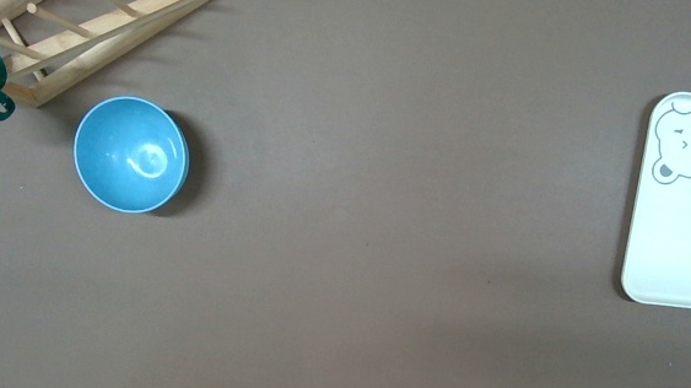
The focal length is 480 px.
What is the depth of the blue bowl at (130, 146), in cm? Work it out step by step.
Physical span: about 13.5 cm
Opposite edges: (91, 193), (168, 116)
Apparent span = sqrt((168 - 91)^2 + (193 - 116)^2) = 109 px
Distance from the camera = focal length * physical span / apparent span = 480 * 13.5 / 109 = 59.4 cm
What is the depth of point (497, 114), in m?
0.595
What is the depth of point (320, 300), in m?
0.632
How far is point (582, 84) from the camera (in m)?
0.589
